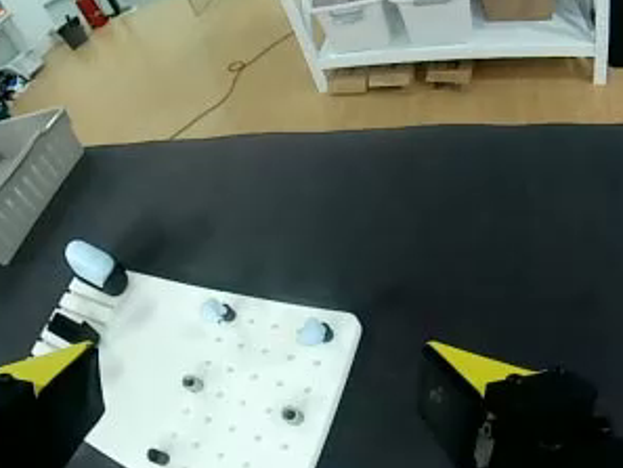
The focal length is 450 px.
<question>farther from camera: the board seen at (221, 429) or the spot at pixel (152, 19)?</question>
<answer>The spot at pixel (152, 19).</answer>
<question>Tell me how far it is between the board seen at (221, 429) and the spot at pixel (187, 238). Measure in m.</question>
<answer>0.19 meters.</answer>
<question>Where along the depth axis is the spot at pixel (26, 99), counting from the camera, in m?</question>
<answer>3.28 meters.</answer>
